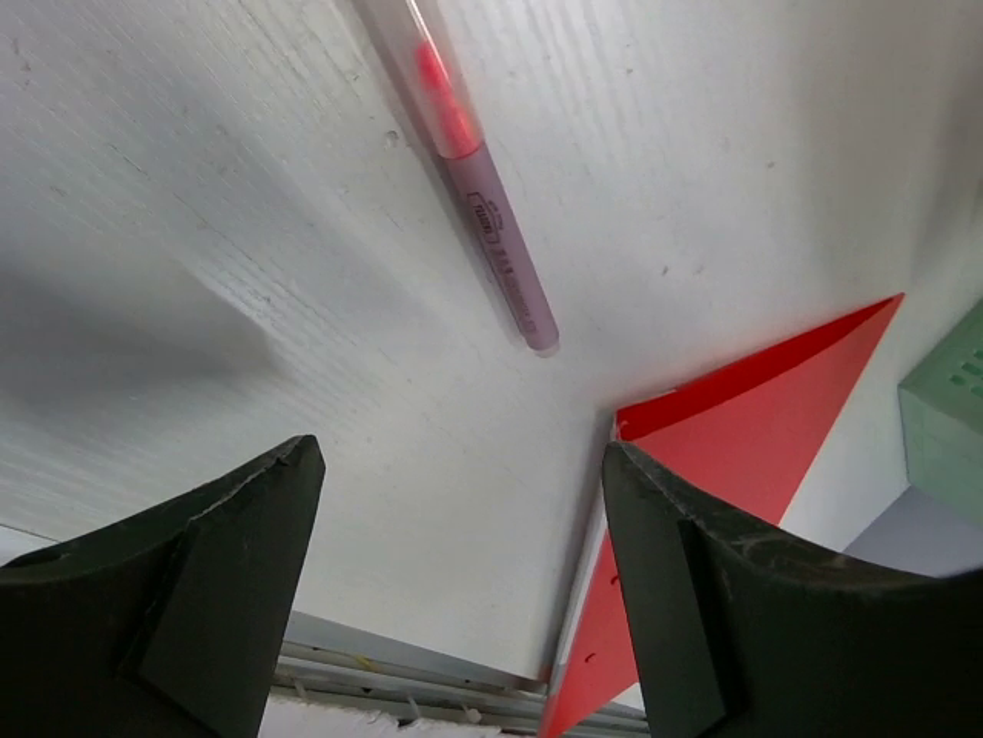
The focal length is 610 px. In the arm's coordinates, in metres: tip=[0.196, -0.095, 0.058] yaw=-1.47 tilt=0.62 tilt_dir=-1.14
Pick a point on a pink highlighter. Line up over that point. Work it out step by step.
Pink highlighter: pixel (489, 216)
Where the gripper would land: (381, 354)
Offset right in the picture ≈ 0.031 m
Offset up in the picture ≈ 0.039 m
Picture right, in the arm's axes = (cos(yaw), sin(yaw)) = (cos(-1.47), sin(-1.47)) = (0.101, -0.995)
Picture up, in the arm's axes = (-sin(yaw), cos(yaw)) = (0.995, 0.101)
Move = offset right × picture right + offset up × picture up = 0.031 × (0.101, -0.995) + 0.039 × (0.995, 0.101) = (0.042, -0.027) m
New position = tip + move = (0.196, -0.095) + (0.042, -0.027) = (0.238, -0.122) m
Length of the move = √(0.042² + (-0.027)²) = 0.050 m
Lined up before moving (within 0.02 m)? 0.050 ≥ 0.02, so no
